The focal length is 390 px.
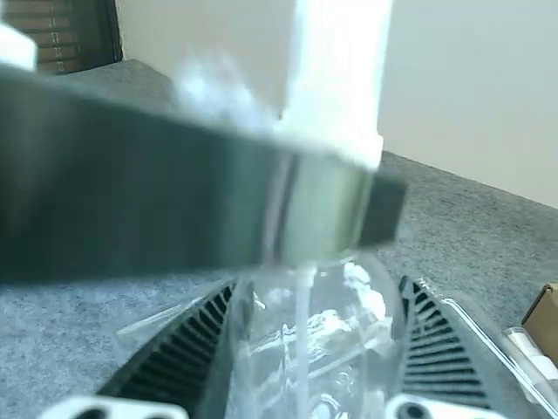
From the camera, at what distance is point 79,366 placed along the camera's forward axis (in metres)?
0.227

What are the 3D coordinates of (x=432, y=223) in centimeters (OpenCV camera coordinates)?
(13.5, 1.3, 37.0)

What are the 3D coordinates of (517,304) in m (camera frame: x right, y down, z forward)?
(0.169, 0.070, 0.293)

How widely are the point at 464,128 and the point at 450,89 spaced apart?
4.5cm

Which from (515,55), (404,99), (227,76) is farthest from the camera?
(227,76)

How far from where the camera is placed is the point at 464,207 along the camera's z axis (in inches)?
15.63

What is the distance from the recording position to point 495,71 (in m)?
0.394

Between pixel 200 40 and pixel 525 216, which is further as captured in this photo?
pixel 200 40

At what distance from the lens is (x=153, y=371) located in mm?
83

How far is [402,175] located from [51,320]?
35.6 centimetres

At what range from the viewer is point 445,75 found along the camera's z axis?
1.386ft

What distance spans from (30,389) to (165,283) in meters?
0.098

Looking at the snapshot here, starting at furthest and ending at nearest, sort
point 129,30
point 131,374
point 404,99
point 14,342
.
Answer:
point 129,30, point 404,99, point 14,342, point 131,374

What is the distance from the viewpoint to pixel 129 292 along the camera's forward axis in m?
0.274

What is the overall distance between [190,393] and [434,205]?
1.179 feet

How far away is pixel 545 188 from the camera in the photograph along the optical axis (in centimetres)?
40.7

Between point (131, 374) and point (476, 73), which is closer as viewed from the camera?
point (131, 374)

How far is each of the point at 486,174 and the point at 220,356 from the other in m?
0.423

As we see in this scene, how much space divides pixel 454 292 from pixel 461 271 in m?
0.028

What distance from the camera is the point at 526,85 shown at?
383 millimetres

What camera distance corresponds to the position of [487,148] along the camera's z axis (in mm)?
425

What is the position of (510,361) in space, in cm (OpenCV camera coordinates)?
(13.1, 8.9, 23.3)

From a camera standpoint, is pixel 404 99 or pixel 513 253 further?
pixel 404 99
